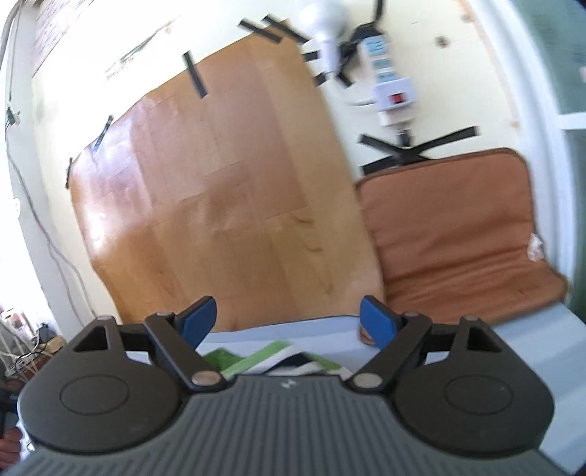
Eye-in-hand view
which nearer pixel (80,144) or pixel (423,236): Pixel (423,236).
larger camera distance pixel (267,20) or pixel (141,175): Pixel (141,175).
distance camera to pixel (237,317): 64cm.
nearest pick (pixel (193,129), pixel (418,131)): Pixel (418,131).
3D distance between pixel (423,236) and pixel (80,144): 102cm.
